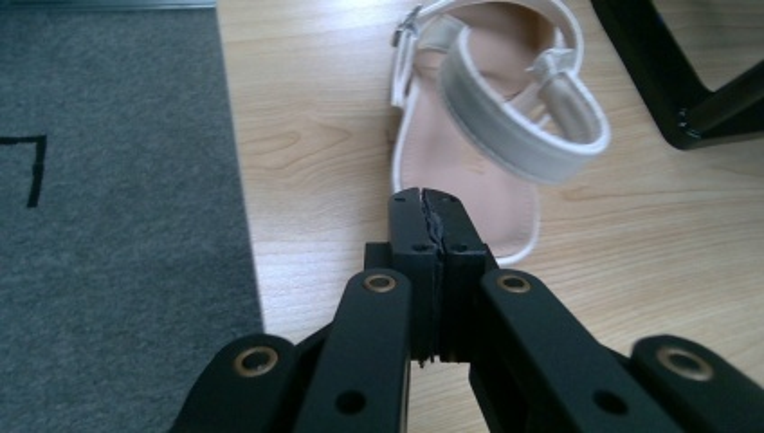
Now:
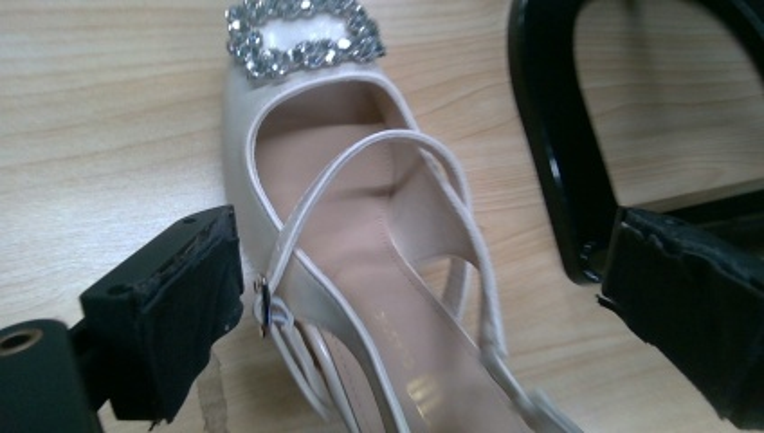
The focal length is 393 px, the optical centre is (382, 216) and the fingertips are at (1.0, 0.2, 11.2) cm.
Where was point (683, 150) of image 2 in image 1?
[748, 60]
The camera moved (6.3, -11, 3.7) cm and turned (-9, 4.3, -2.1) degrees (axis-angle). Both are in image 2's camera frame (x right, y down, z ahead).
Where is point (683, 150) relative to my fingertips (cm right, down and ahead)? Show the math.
Match in image 1: (748, 60)
Lens distortion: small
Without the rotation = (748, 60) rotated by (9, -4.3, 2.1) degrees = (727, 10)
Disparity in y = 10 − 150 = -140 px
Pixels from centre = 10 − 216 = -206 px
Depth = (focal length × move down − pixels from centre × move ahead) ÷ disparity = (393 × (-11) − (-206) × 3.7) ÷ (-140) = (-4323 − (-762.2)) ÷ (-140) = -3560.8 ÷ (-140) = 25.4 cm
Right of the camera ≈ 19.8 cm
Down from the camera ≈ -4.3 cm
From the fingertips = (right, down, depth) − fingertips = (19.8, -4.3, 25.4) − (1.0, 0.2, 11.2) = (18.8, -4.5, 14.2) cm
Between the fingers? no
